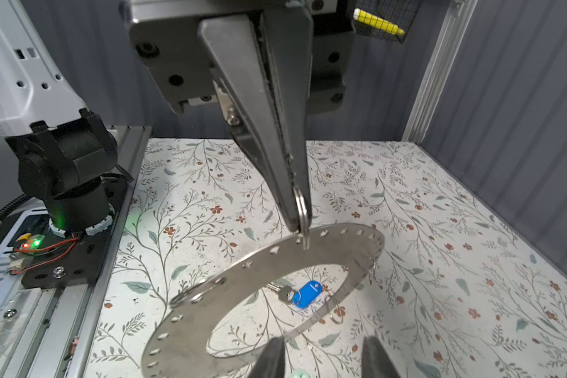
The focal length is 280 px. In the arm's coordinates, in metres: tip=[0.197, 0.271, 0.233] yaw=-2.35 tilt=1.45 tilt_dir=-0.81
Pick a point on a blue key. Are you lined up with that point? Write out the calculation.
Blue key: at (310, 291)
Spot straight below the gripper: below the image
Gap right in the image ≈ 0.031 m
Gap up in the image ≈ 0.196 m
Image right, in the arm's axes = (cos(yaw), sin(yaw)) = (cos(-2.35), sin(-2.35)) = (-0.703, -0.711)
Image up, in the arm's axes = (-sin(yaw), cos(yaw)) = (0.711, -0.703)
Move = gap right * image right + gap up * image up = 0.031 * (-0.703, -0.711) + 0.196 * (0.711, -0.703) = (0.118, -0.160) m
Target = tip + move = (0.197, 0.271) + (0.118, -0.160) = (0.315, 0.111) m
Length of the move = sqrt(0.118^2 + (-0.160)^2) = 0.199 m
Lined up (within 0.02 m)? 0.199 >= 0.02, so no
